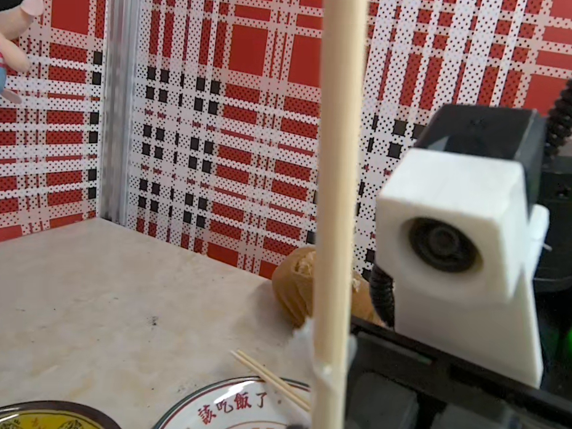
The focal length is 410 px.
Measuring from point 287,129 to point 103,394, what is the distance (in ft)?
1.50

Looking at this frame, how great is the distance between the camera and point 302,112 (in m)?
0.69

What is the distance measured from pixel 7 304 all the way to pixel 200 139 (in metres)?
0.39

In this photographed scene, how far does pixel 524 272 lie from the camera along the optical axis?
0.10m

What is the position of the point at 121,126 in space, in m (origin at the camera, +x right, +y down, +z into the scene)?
(-0.310, -0.159, 0.823)

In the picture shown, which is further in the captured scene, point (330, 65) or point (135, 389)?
point (135, 389)

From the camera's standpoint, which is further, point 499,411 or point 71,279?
point 71,279

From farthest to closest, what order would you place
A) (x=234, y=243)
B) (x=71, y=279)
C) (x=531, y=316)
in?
1. (x=234, y=243)
2. (x=71, y=279)
3. (x=531, y=316)

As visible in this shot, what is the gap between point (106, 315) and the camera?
0.52m

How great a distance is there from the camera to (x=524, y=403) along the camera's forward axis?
13.0 centimetres

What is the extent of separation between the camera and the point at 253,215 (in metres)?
0.76

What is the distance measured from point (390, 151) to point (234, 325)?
0.34m

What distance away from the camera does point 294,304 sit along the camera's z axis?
1.731 feet

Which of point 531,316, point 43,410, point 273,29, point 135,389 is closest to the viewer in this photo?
point 531,316

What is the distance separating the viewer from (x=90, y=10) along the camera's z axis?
73.3 centimetres

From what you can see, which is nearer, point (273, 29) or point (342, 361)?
point (342, 361)

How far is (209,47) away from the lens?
28.96 inches

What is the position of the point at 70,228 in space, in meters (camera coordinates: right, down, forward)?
(-0.361, 0.021, 0.737)

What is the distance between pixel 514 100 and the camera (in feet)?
1.83

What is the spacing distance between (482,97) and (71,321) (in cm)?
59.6

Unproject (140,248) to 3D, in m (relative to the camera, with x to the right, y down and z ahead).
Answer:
(-0.236, 0.052, 0.706)

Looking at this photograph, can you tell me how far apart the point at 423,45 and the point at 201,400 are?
20.64 inches

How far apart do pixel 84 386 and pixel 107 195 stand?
0.51 meters
